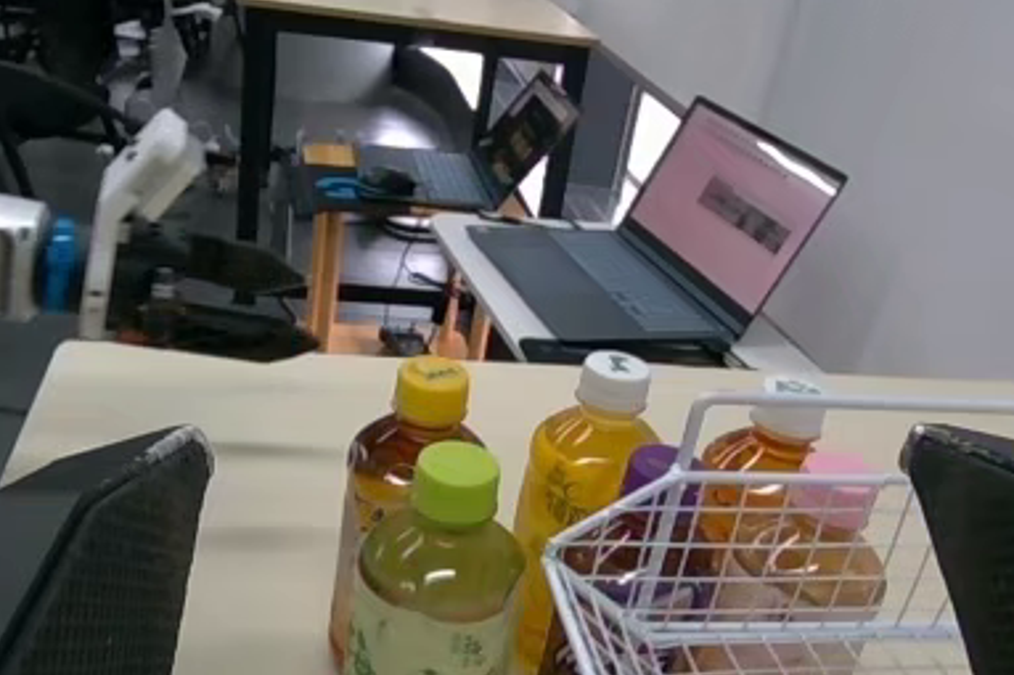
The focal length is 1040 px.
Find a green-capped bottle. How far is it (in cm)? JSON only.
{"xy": [422, 633], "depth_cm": 37.0}
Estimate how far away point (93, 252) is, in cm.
49.3
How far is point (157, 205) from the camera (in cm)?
51.0
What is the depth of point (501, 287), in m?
1.23
